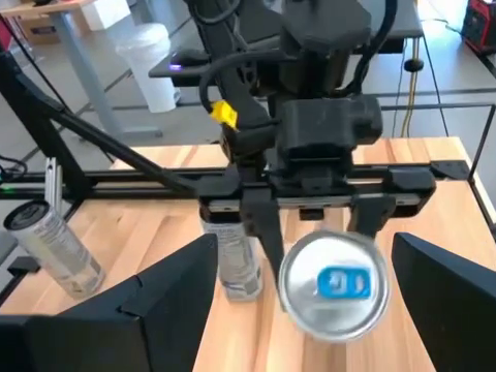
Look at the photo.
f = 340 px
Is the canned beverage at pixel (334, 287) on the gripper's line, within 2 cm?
no
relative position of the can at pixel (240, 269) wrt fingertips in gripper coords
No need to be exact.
6 cm left, 19 cm down, 26 cm forward
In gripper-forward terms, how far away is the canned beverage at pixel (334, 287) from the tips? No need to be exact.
approx. 3 cm
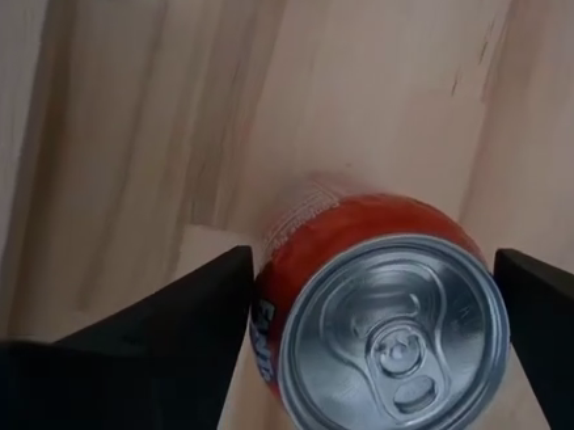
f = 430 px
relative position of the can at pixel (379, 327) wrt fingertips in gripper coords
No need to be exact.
0 cm left, 0 cm down, 2 cm back
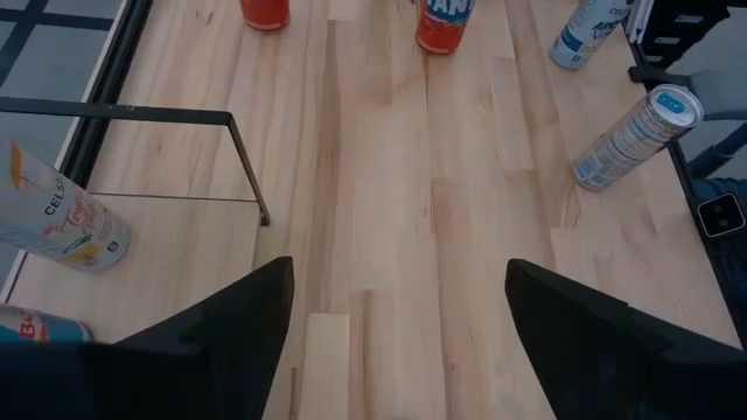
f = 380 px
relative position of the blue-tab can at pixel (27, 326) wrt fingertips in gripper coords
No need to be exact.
23 cm left, 9 cm down, 10 cm forward
